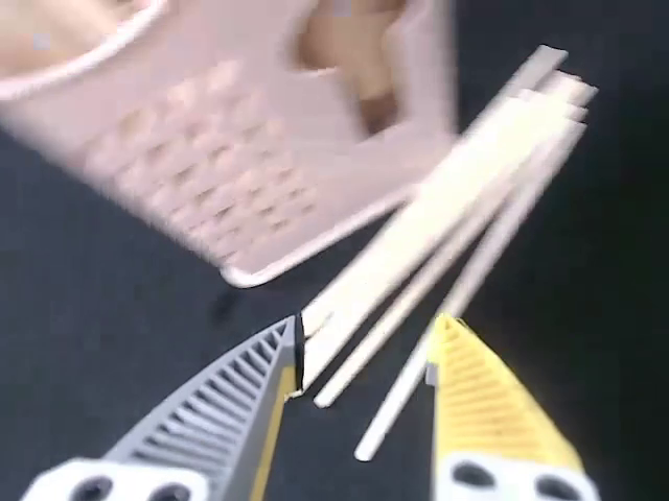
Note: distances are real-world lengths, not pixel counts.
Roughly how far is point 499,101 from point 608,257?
0.090m

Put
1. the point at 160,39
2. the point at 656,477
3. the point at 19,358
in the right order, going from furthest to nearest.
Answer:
the point at 19,358
the point at 656,477
the point at 160,39

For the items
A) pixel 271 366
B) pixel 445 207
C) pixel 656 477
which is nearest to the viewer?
pixel 271 366

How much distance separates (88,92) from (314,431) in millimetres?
163

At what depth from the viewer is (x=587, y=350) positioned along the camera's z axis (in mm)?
193

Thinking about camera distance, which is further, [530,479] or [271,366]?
[271,366]

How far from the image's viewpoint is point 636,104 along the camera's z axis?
21.7 centimetres

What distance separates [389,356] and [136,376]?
13.5 centimetres

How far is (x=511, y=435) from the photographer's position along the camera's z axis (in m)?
0.085

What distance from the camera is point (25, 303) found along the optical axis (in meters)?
0.290

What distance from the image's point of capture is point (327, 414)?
0.216m

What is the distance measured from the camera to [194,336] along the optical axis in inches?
9.75

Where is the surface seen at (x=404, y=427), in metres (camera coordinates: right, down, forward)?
(0.035, 0.079, 0.205)

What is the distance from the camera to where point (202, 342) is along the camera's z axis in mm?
245

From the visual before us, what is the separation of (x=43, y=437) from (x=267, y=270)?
0.153 m

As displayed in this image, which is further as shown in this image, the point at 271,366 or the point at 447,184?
the point at 447,184

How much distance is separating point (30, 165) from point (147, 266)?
0.134 meters

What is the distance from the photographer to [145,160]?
16.9cm

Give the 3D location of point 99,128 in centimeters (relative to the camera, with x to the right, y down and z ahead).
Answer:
(-7.0, -3.6, 15.0)

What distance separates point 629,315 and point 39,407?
0.973ft

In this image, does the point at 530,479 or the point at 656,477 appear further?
the point at 656,477

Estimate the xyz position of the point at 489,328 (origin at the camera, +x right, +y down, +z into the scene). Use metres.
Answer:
(0.072, 0.036, 0.207)

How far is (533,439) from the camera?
0.084 m
